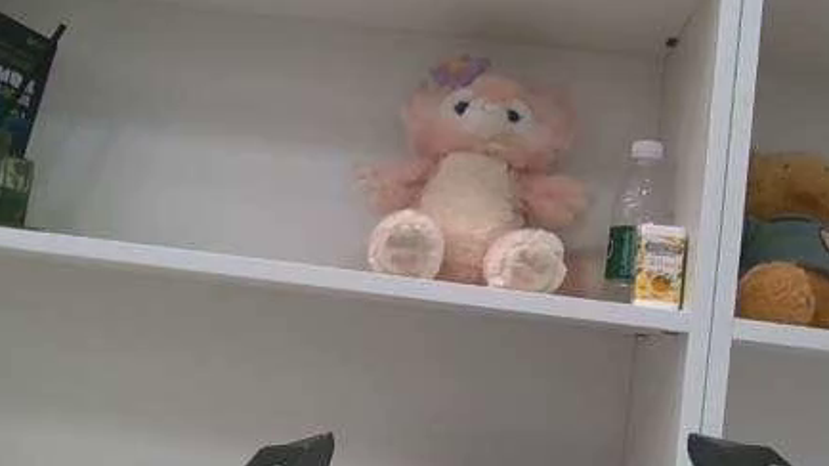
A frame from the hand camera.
Longest side of the small yellow box at (661, 251) — how long (inches)? Roughly is fine. Reply in plain English. Probably 3 in.
What's the grasp width for the small yellow box at (661, 251) (inches)? Roughly is fine. Reply in plain English. Somewhere near 2 in.
